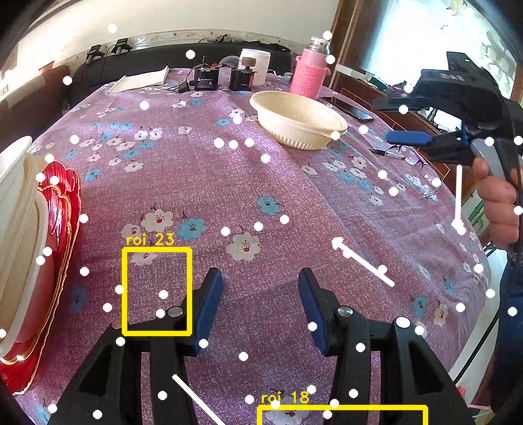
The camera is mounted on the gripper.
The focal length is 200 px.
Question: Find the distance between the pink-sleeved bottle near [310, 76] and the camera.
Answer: Looking through the camera, the pink-sleeved bottle near [310, 76] is about 15.6 inches away.

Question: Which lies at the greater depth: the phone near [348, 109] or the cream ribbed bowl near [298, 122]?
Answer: Depth comparison of the phone near [348, 109] and the cream ribbed bowl near [298, 122]: the farther is the phone.

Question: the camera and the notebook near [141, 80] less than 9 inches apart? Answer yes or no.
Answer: No.

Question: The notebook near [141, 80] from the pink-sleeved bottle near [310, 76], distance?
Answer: Measured in 3D, the distance from the notebook near [141, 80] to the pink-sleeved bottle near [310, 76] is 19.7 inches.

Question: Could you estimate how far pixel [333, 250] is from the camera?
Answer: Measured from the camera, pixel [333, 250] is 5.8 inches away.

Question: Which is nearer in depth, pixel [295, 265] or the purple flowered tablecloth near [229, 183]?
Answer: Of pixel [295, 265] and the purple flowered tablecloth near [229, 183], the lower depth value goes to pixel [295, 265].

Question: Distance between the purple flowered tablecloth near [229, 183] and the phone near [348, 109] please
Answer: Straight-line distance, the purple flowered tablecloth near [229, 183] to the phone near [348, 109]: 18.7 inches.

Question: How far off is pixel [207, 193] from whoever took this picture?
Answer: The distance between the lens and pixel [207, 193] is 6.9 inches.

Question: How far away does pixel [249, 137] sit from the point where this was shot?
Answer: From the lens, pixel [249, 137] is about 9.7 inches away.

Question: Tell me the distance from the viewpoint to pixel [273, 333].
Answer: Pixel [273, 333] has a depth from the camera of 4.2 inches.

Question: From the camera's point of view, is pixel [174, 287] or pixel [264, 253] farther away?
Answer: Measured from the camera, the farther of pixel [264, 253] and pixel [174, 287] is pixel [264, 253].

